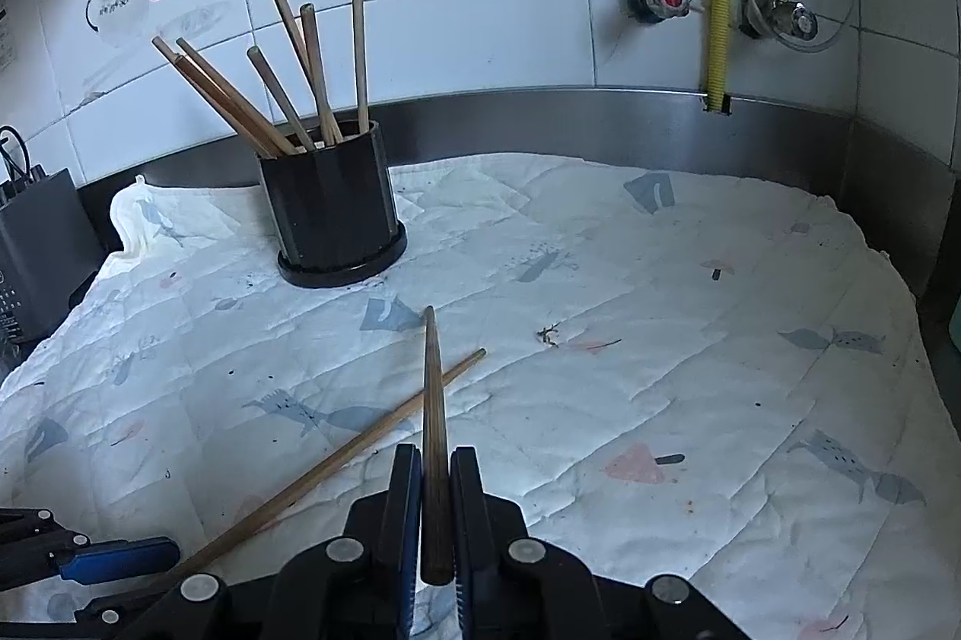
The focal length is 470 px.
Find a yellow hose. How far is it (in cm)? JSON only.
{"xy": [717, 61], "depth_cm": 32.5}
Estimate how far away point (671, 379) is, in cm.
23.0
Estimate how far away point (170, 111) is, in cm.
44.5
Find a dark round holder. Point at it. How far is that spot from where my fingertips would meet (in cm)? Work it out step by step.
Where the fingertips would meet: pixel (434, 463), depth: about 12.9 cm
Dark round holder: pixel (342, 232), depth: about 34.7 cm
Ahead = object depth - fingertip depth = 34.7 - 12.9 = 21.8 cm
Right of the fingertips: about -6.9 cm
Down from the fingertips: about -11.4 cm
Total distance = sqrt(ahead^2 + right^2 + down^2) = sqrt(21.8^2 + (-6.9)^2 + (-11.4)^2) = 25.6 cm
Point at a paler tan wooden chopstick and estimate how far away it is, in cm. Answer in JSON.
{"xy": [333, 462], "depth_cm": 21.9}
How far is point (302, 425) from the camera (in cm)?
24.6
